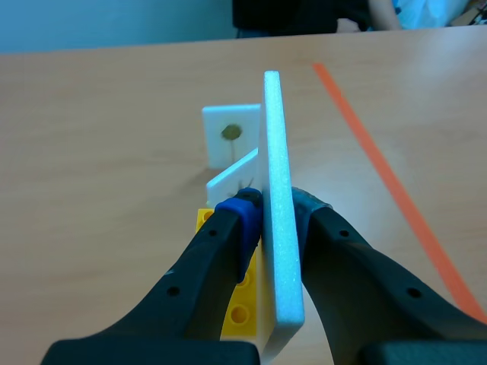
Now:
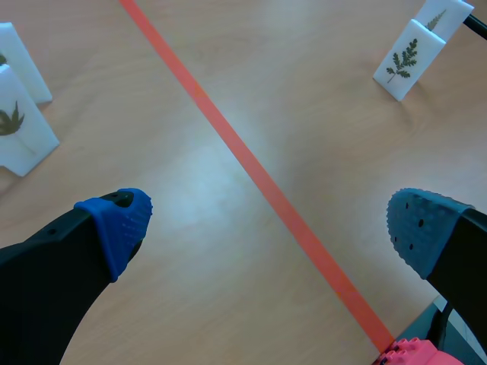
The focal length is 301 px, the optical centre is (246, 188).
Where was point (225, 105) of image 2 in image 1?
[425, 207]
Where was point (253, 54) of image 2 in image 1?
[458, 153]
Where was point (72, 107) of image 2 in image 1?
hidden
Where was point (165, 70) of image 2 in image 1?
[362, 155]
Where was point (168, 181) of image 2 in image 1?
hidden
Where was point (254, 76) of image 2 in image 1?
[459, 179]
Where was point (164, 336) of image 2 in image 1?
out of view
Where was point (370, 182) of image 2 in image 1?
out of view
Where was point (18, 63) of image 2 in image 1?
[249, 136]
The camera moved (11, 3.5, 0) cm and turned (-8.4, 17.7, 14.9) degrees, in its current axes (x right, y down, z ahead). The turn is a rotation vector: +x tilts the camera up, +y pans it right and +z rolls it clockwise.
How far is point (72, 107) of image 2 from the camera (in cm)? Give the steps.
Match in image 1: hidden, so can't triangulate
Depth by eye ≈ 33.2 cm
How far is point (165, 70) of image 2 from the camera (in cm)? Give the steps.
Match in image 1: (362, 155)
Lens distortion: small
With the camera's turn undone = (362, 155) rotated by (8.4, -17.7, -14.9) degrees = (249, 97)
Disparity in x = 249 − 165 = 84 px
Pixels from centre = 249 − 246 = 3 px
Depth = (focal length × move right − pixels from centre × move ahead) / disparity = (301 × 11 − 3 × 0) / 84 = (3311 − 0) / 84 = 3311 / 84 = 39.4 cm
